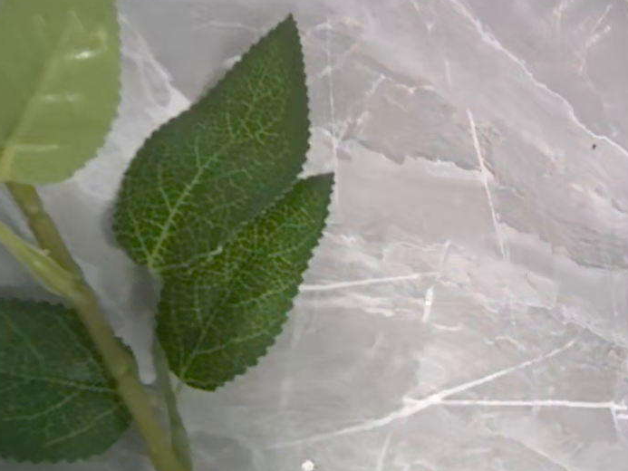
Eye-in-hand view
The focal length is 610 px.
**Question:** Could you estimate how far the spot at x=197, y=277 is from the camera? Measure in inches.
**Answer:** The spot at x=197, y=277 is at a depth of 5.7 in.

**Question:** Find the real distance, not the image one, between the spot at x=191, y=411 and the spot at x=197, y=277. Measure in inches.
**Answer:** The spot at x=197, y=277 lies at a distance from the spot at x=191, y=411 of about 1.2 in.

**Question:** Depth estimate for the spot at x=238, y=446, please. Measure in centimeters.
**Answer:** The range from the camera to the spot at x=238, y=446 is 15.2 cm.

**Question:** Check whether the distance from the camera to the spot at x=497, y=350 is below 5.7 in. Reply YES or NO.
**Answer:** NO

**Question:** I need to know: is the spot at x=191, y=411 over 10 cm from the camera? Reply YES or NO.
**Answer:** YES

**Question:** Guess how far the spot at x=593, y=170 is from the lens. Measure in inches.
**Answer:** Relative to the camera, the spot at x=593, y=170 sits at a depth of 9.4 in.

